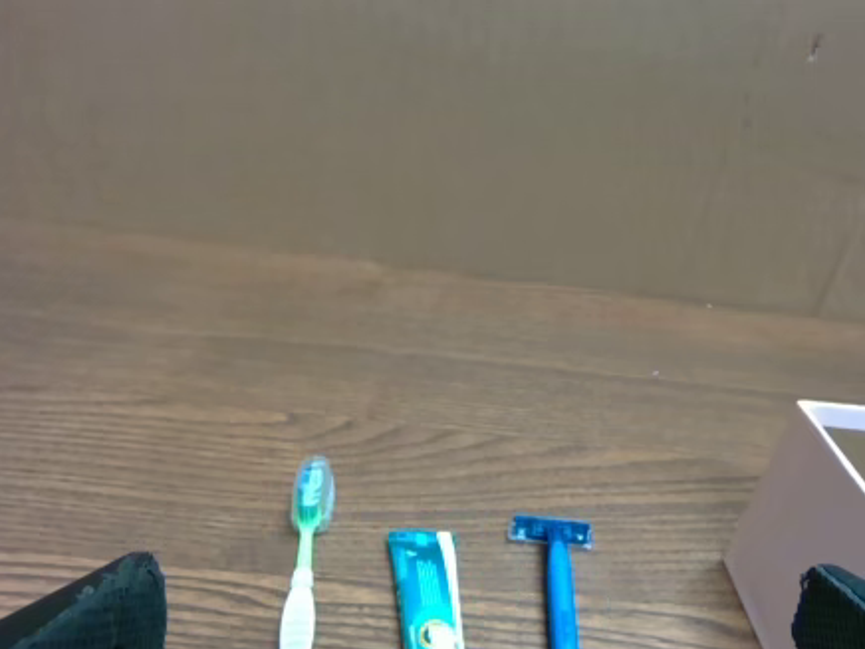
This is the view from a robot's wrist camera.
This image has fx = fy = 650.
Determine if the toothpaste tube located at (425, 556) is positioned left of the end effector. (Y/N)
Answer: Y.
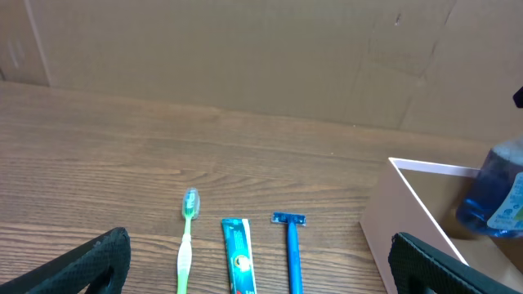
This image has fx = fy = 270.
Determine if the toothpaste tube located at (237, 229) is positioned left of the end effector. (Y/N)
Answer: Y.
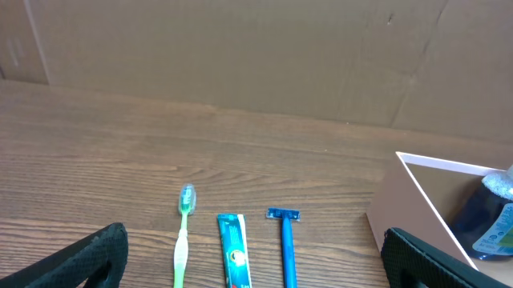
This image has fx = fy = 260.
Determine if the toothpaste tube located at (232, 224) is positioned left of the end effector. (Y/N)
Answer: Y.
